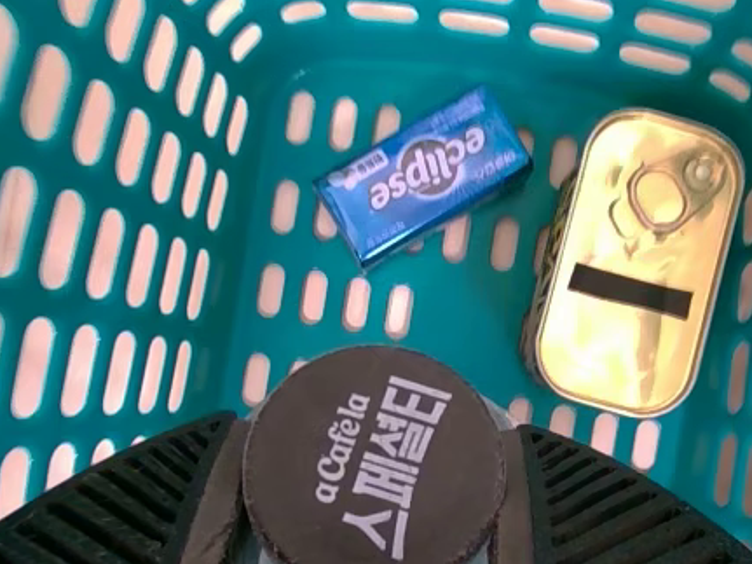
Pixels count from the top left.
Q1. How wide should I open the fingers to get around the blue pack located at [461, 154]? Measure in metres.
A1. approximately 0.038 m

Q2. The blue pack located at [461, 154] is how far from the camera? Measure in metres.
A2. approximately 0.255 m

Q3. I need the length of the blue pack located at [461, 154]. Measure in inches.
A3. approximately 2.9 in

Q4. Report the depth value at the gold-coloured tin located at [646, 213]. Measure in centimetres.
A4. approximately 23.1 cm

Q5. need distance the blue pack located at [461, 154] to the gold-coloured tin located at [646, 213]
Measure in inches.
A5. approximately 2.8 in

